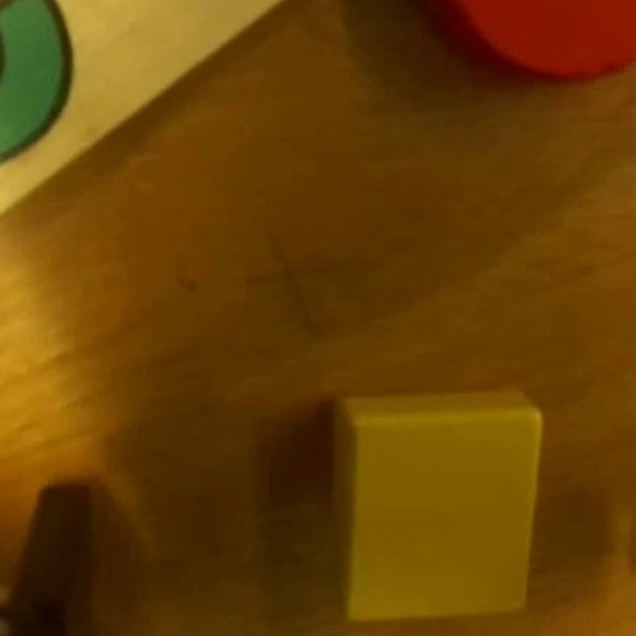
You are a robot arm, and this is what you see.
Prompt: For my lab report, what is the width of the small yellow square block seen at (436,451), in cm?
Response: The breadth of the small yellow square block seen at (436,451) is about 2.8 cm.

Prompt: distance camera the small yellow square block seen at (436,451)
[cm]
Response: The z-distance from the camera to the small yellow square block seen at (436,451) is 14.9 cm.

